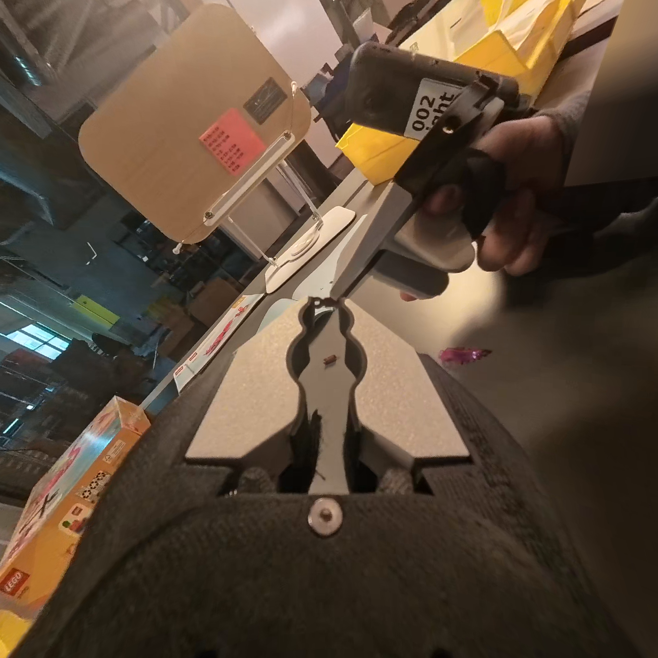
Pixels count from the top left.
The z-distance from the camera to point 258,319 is 0.491 metres.
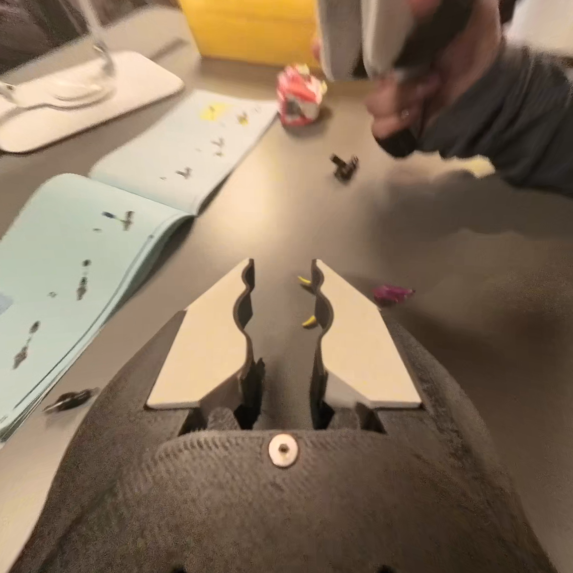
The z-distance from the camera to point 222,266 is 0.193 metres.
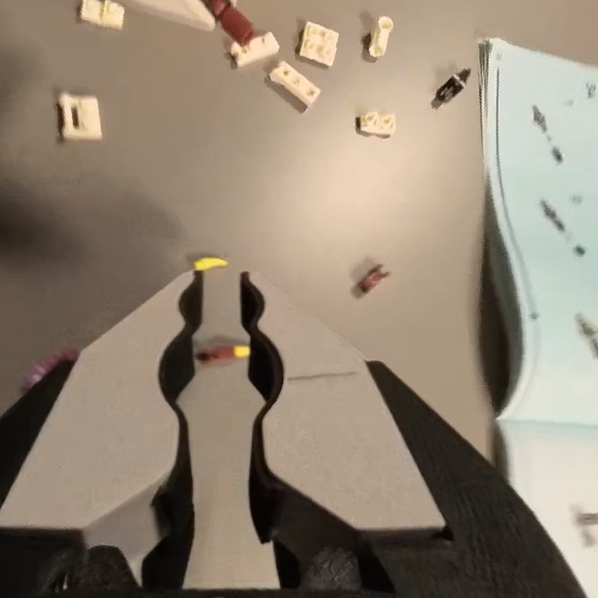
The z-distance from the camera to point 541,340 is 0.207 metres.
